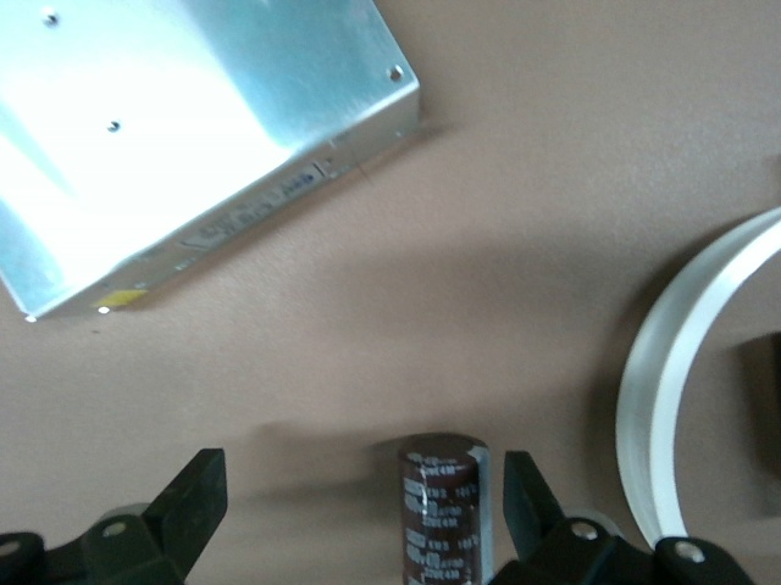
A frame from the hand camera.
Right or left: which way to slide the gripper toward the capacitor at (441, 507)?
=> right
